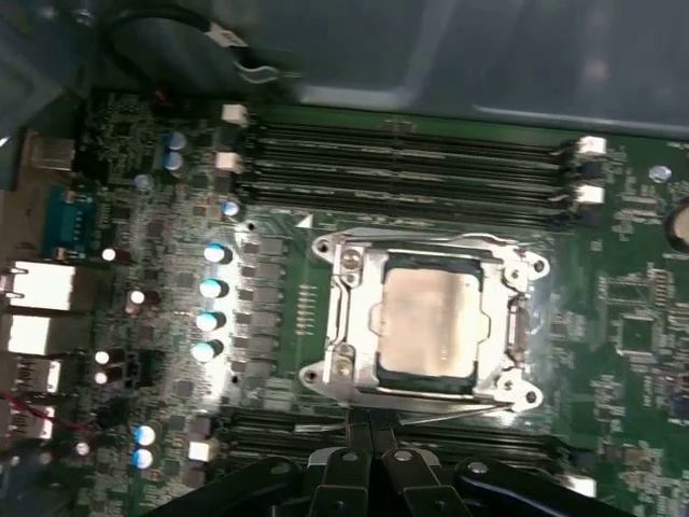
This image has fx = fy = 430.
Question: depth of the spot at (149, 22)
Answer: 14.0 cm

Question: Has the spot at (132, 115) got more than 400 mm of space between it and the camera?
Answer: no

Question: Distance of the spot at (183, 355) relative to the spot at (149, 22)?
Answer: 12.8 cm

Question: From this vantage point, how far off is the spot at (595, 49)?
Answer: 13.7 cm

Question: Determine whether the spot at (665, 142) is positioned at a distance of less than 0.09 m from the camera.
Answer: no

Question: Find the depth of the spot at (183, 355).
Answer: 18.4 cm

